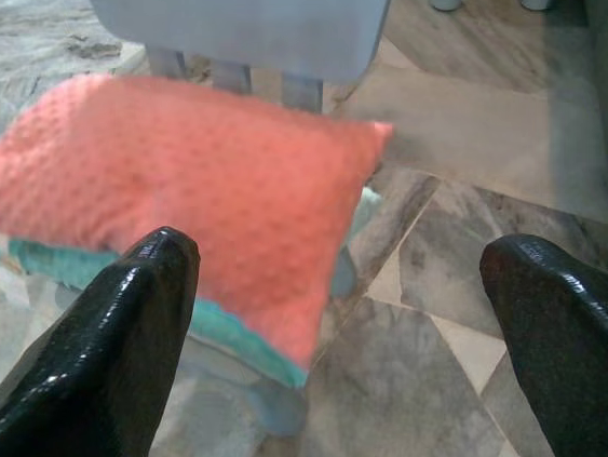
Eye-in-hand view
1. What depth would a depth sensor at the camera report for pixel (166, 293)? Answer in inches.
It's roughly 3.2 in from the lens.
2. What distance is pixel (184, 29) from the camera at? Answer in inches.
Pixel (184, 29) sits about 19.2 in away.
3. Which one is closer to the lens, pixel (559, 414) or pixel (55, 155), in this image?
Looks like pixel (559, 414).
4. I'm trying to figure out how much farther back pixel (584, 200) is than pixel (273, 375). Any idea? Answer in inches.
Pixel (584, 200) is 18.0 in farther back.
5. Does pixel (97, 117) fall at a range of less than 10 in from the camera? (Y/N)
N
